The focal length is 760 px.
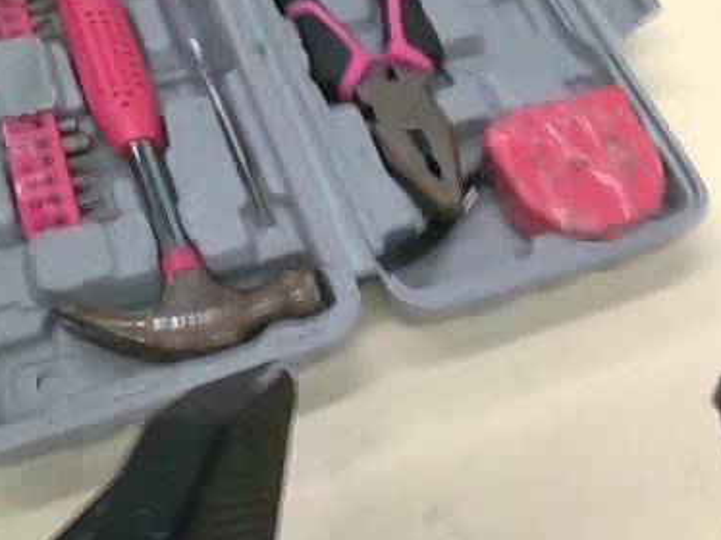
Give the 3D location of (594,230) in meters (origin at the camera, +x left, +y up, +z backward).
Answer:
(-0.077, 0.013, -0.243)

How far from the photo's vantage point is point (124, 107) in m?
0.263

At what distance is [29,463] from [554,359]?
15.7cm

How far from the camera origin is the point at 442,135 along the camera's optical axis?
26.6cm

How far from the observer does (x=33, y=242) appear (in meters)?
0.237

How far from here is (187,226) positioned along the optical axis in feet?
0.803

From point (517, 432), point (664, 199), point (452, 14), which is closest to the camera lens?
point (517, 432)

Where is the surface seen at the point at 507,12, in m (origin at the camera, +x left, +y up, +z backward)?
(-0.059, 0.102, -0.305)

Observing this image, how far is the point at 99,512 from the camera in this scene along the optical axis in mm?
68

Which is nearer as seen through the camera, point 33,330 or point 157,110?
point 33,330

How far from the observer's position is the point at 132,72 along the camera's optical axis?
271 millimetres

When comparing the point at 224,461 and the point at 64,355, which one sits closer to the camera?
the point at 224,461

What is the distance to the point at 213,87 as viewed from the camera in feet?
0.900

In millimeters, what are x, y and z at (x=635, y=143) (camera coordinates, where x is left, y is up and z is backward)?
(-97, 44, -261)

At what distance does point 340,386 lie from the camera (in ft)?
0.762

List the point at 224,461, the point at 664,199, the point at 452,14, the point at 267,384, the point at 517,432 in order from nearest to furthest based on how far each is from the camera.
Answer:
the point at 224,461
the point at 267,384
the point at 517,432
the point at 664,199
the point at 452,14

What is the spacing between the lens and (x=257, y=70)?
27.1cm

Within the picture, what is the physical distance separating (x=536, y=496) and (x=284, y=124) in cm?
14.5

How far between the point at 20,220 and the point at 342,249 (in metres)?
0.098

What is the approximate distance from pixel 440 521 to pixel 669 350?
0.097 metres

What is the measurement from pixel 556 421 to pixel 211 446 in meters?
0.174

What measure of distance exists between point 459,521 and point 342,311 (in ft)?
0.231

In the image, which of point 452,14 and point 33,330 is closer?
point 33,330
